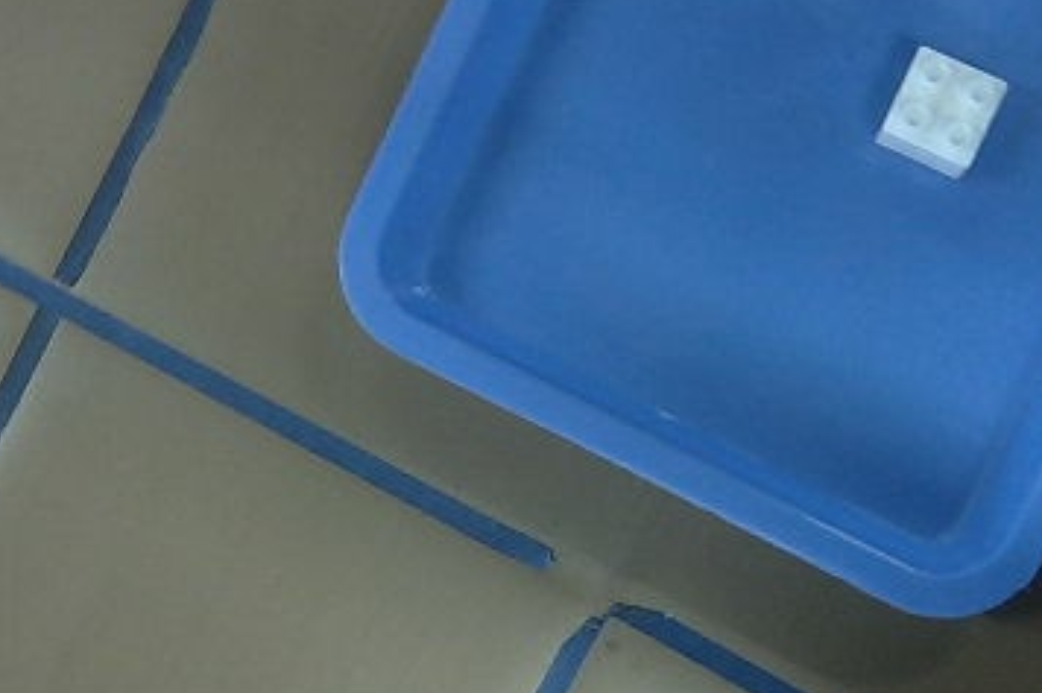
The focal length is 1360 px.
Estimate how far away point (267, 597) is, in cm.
51.9
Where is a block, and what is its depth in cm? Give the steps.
Location: (946, 100)
Endpoints: (920, 159), (965, 64)
Size in pixels = √((965 − 920)² + (159 − 64)²) = 105 px
True size ≈ 3.5 cm
Distance = focal length × true size ÷ size in pixels = 1360 × 3.5 ÷ 105 = 45.3 cm
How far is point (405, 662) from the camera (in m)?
0.513
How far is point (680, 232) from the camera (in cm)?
49.8
